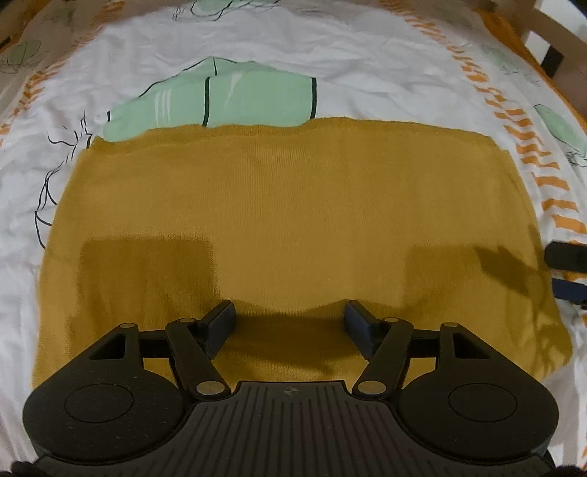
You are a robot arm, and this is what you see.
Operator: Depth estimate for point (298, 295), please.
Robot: 13.8 cm
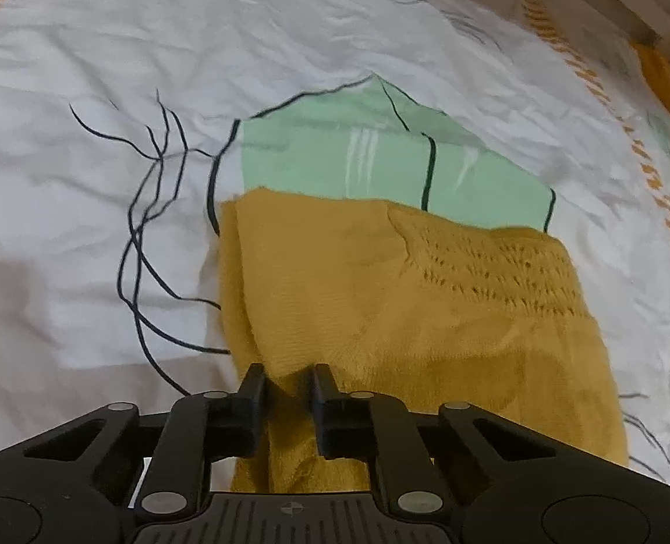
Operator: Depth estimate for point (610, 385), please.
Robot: 18.1 cm
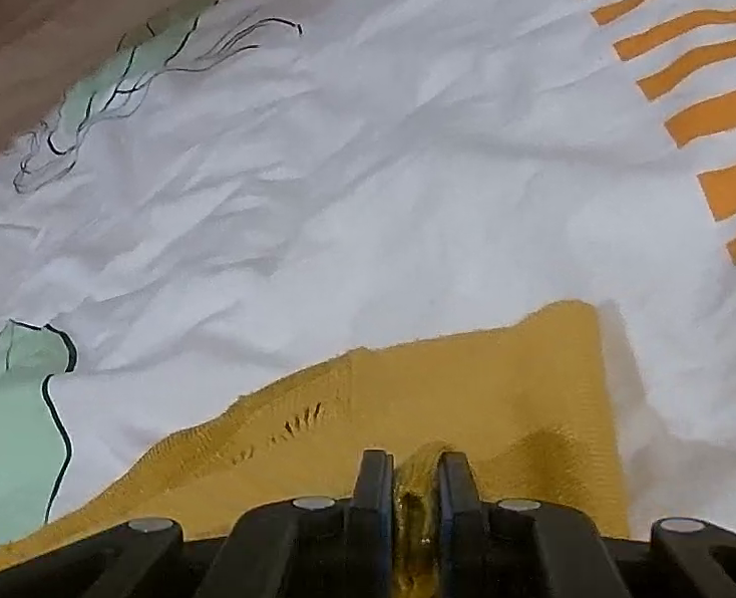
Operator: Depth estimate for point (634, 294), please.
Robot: 17.6 cm
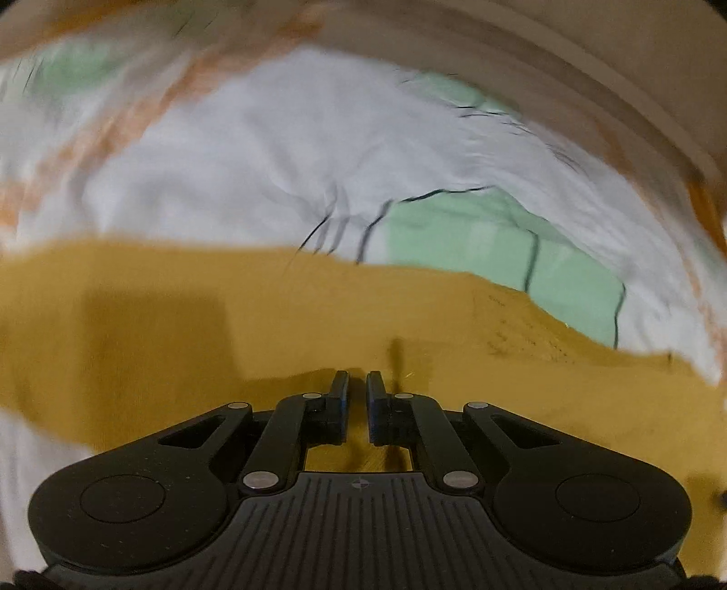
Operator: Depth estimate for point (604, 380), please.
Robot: 17.6 cm
